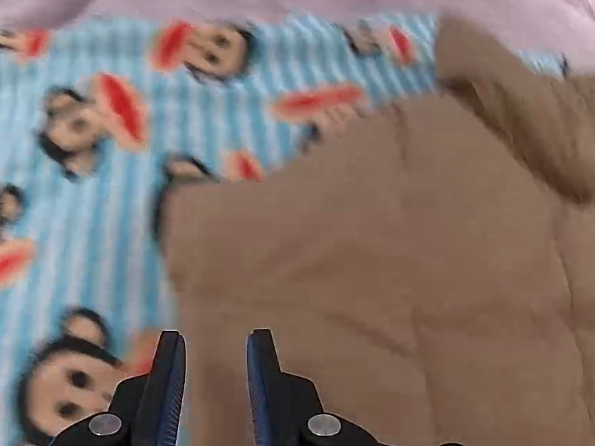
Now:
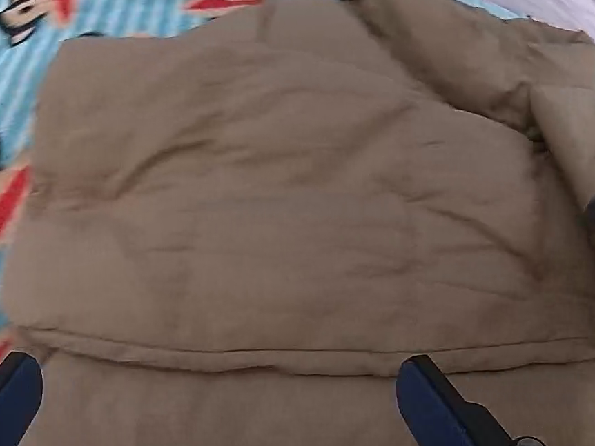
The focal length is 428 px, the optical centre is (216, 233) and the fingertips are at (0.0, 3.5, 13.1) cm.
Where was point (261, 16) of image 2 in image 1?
[396, 132]
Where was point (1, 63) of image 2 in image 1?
[67, 204]
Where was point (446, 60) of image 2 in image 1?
[562, 153]
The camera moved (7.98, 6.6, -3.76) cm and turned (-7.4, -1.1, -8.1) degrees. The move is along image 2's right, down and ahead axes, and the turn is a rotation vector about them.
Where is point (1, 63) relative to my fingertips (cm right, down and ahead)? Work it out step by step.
Same point in image 1: (67, 204)
Lens distortion: too large to triangulate
Depth ≈ 25.8 cm
Right of the camera ≈ -15.2 cm
Down from the camera ≈ -12.1 cm
From the fingertips = (right, down, depth) - fingertips = (-15.2, -12.1, 25.8) - (0.0, 3.5, 13.1) = (-15.2, -15.6, 12.7) cm
If I closed now, would that point be between the fingertips? no
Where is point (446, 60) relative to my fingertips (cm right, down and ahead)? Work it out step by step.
Same point in image 1: (562, 153)
Lens distortion: too large to triangulate
Depth ≈ 22.4 cm
Right of the camera ≈ 14.4 cm
Down from the camera ≈ -10.9 cm
From the fingertips = (right, down, depth) - fingertips = (14.4, -10.9, 22.4) - (0.0, 3.5, 13.1) = (14.4, -14.4, 9.3) cm
If I closed now, would that point be between the fingertips? no
